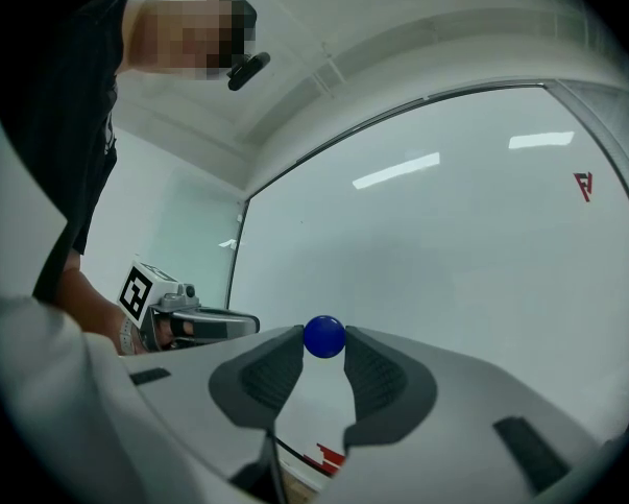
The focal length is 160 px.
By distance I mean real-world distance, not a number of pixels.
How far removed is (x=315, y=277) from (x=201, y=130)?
2.727 metres

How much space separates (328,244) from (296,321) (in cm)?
19.0

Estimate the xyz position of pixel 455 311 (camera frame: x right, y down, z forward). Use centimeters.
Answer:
(19.3, 8.4, 16.5)

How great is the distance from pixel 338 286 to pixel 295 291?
0.393 feet

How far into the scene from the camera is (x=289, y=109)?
5.706 feet

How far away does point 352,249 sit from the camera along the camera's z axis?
303 millimetres

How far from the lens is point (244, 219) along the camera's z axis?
0.721 meters

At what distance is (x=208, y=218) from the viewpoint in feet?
5.028

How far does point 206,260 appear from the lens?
4.783 feet

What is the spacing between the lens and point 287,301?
0.384 meters

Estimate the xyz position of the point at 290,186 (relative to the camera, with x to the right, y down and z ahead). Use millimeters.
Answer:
(-86, -231, 526)

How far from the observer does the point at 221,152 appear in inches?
75.85

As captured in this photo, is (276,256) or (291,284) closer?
(291,284)

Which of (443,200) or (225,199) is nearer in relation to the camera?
(443,200)

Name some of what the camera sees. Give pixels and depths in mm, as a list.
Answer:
- small round blue magnet (323, 336): 109 mm

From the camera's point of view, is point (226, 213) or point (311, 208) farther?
point (226, 213)

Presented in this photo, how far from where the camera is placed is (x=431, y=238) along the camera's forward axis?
212mm

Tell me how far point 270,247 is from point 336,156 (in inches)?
13.59
